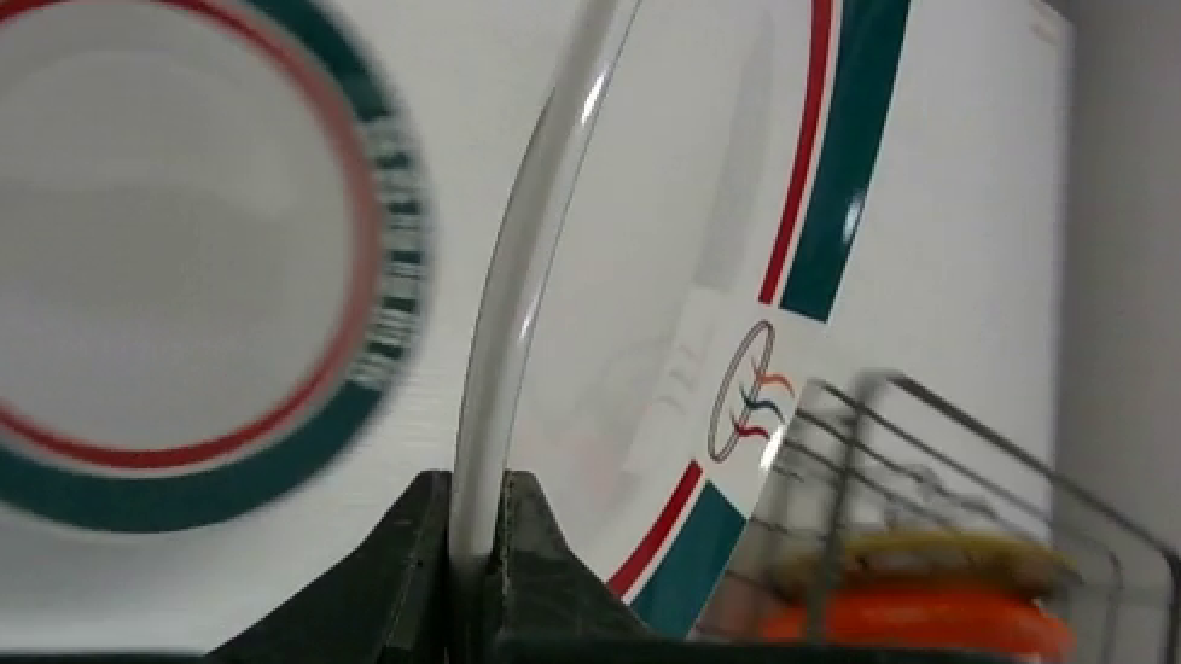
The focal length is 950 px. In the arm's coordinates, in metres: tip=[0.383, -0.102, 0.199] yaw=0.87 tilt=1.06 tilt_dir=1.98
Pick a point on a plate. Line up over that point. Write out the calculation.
Plate: pixel (97, 237)
Spot straight below the gripper: (119, 449)
Gap right in the picture ≈ -0.007 m
Gap up in the picture ≈ 0.067 m
Picture right, in the arm's axes = (cos(yaw), sin(yaw)) = (cos(0.87), sin(0.87)) = (0.645, 0.764)
Picture up, in the arm's axes = (-sin(yaw), cos(yaw)) = (-0.764, 0.645)
Move = gap right × picture right + gap up × picture up = -0.007 × (0.645, 0.764) + 0.067 × (-0.764, 0.645) = (-0.056, 0.038) m
Target = tip + move = (0.383, -0.102) + (-0.056, 0.038) = (0.327, -0.064) m
Length of the move = √((-0.056)² + 0.038²) = 0.068 m
Lined up before the move (within 0.02 m)? 0.068 ≥ 0.02, so no
